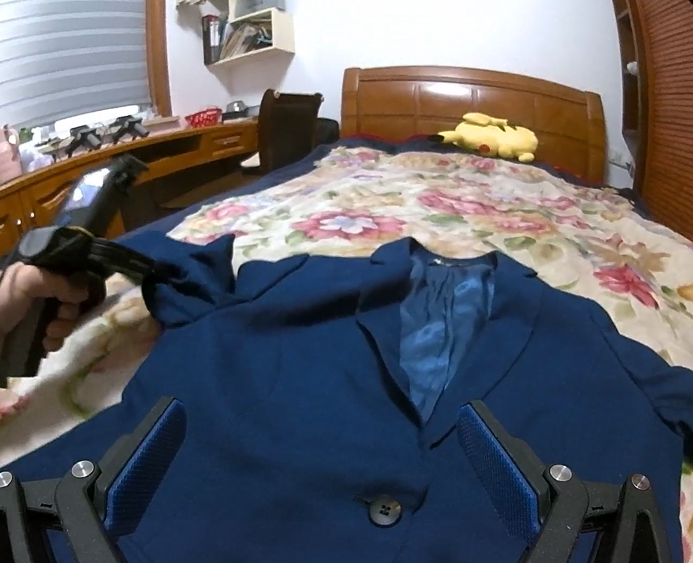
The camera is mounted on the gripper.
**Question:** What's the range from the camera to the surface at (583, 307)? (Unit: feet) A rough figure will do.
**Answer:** 1

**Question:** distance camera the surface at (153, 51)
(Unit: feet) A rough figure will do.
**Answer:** 4

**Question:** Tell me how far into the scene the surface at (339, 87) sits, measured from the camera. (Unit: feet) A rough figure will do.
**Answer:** 6

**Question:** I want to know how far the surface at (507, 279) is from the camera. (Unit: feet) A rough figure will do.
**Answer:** 1

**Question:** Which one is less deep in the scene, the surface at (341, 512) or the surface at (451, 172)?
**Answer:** surface at (341, 512)

